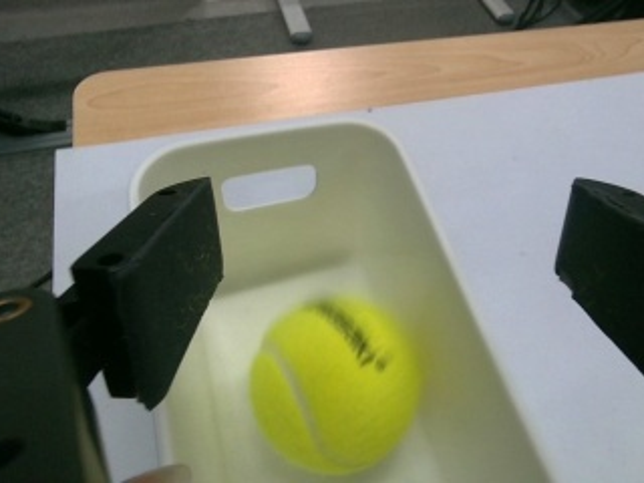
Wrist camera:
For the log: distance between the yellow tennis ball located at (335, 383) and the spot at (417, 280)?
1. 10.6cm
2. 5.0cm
2. 5.0cm
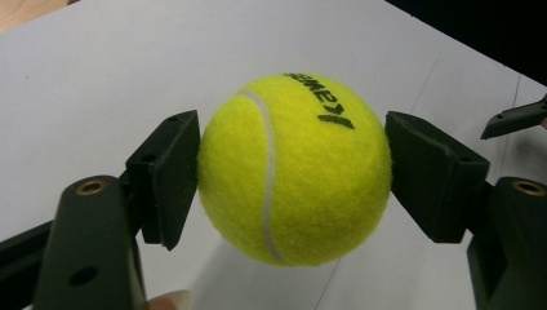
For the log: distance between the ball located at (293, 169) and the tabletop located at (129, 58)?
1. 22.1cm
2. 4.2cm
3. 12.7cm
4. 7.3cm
1. 22.1cm
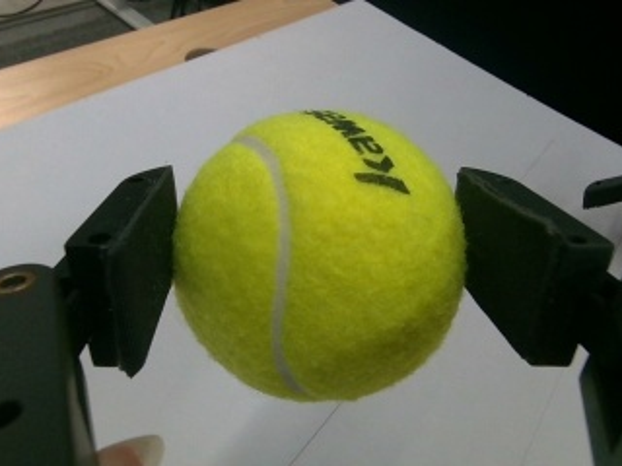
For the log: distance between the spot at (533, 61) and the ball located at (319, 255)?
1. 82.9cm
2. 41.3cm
1. 82.9cm
